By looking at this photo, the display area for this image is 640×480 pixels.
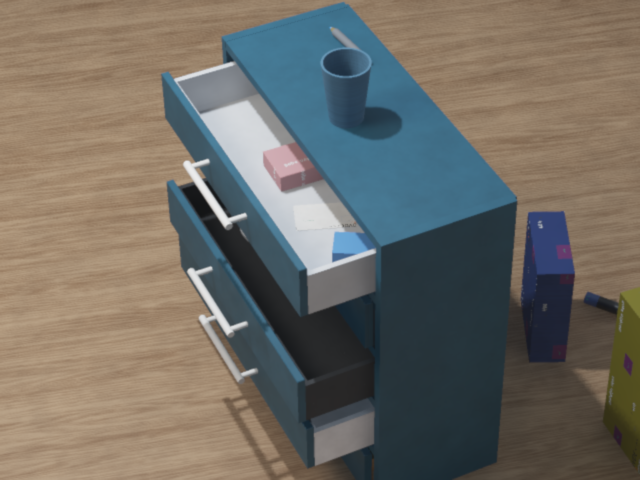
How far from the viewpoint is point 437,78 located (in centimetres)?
349.0

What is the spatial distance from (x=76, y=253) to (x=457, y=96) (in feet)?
2.705

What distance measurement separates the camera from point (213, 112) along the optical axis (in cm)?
271.2

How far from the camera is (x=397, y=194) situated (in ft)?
7.896

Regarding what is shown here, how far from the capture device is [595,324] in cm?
297.2

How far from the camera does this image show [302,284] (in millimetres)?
2340

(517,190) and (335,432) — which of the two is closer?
(335,432)

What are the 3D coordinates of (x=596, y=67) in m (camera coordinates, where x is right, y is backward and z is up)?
(0.547, -3.509, 0.341)

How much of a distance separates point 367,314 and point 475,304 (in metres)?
0.162

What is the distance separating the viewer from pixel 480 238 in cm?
240.7

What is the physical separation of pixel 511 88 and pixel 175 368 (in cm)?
96.7

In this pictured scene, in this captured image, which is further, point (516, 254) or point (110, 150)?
point (110, 150)

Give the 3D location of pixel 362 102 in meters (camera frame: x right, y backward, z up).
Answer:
(0.060, -2.493, 0.193)

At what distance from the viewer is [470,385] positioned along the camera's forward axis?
8.524 ft

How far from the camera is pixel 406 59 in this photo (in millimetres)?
3538

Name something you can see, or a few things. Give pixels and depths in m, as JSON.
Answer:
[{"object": "card", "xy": [322, 216], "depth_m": 2.527}, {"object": "box", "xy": [547, 286], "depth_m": 2.792}]

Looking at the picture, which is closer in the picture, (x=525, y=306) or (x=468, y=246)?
(x=468, y=246)

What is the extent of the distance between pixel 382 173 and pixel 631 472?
0.663 metres
